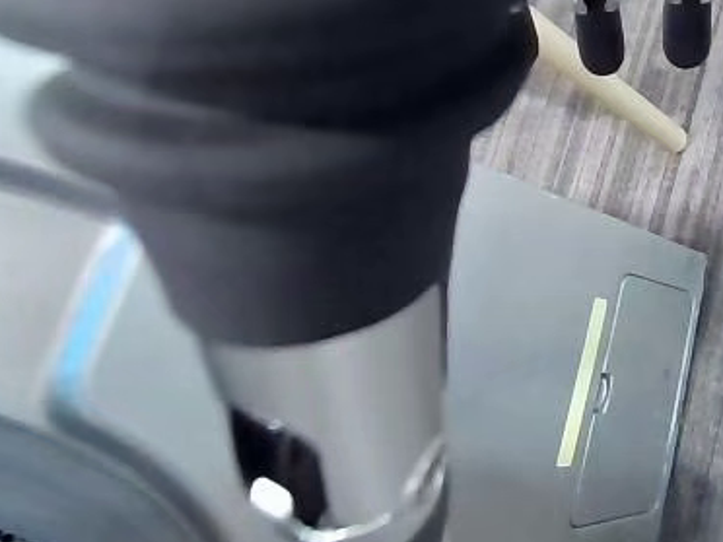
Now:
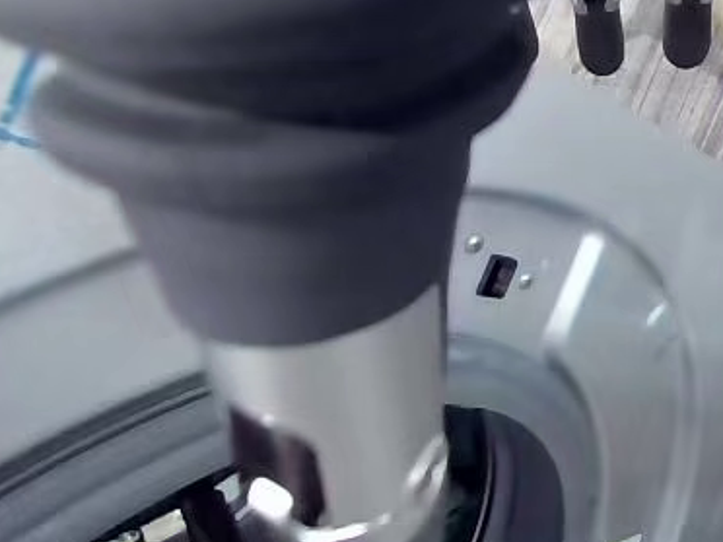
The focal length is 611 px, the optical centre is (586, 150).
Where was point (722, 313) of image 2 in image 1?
[454, 338]
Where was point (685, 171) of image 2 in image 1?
hidden
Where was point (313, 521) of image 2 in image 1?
on the gripper
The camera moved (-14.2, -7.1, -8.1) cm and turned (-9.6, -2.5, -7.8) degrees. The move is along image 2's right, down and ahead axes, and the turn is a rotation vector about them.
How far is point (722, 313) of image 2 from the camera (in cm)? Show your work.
In image 1: (454, 338)
Lens distortion: small
With the camera's turn undone = (454, 338) rotated by (9.6, 2.5, 7.8) degrees = (469, 213)
Parallax in x = 469 - 722 = -253 px
Pixels from centre = 469 - 586 = -117 px
Depth = (focal length · move right - pixels from centre · move ahead) / parallax = (611 · (-14.2) - (-117) · (-8.1)) / (-253) = (-8676.2 - 947.7) / (-253) = -9623.9 / (-253) = 38.0 cm
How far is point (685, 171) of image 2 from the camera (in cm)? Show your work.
In image 1: hidden, so can't triangulate
Estimated depth ≈ 31.9 cm
